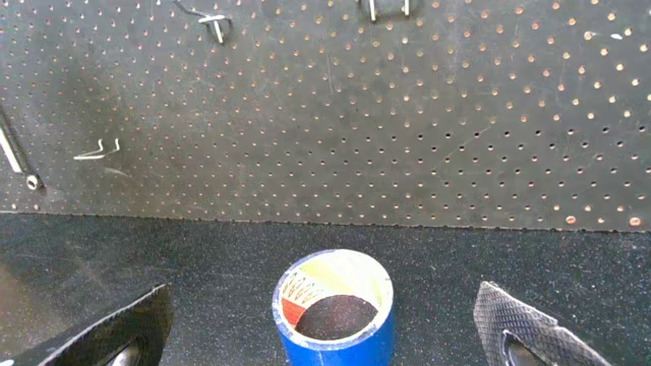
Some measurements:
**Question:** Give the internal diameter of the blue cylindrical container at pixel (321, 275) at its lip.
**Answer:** 3.1 inches.

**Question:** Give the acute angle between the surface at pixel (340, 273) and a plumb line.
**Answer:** 5°.

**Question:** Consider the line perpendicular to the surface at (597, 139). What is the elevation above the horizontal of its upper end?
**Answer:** 5°.

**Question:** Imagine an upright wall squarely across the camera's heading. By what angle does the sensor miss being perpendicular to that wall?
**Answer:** 62°.

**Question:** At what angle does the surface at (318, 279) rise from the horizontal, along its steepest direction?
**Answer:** 87°.

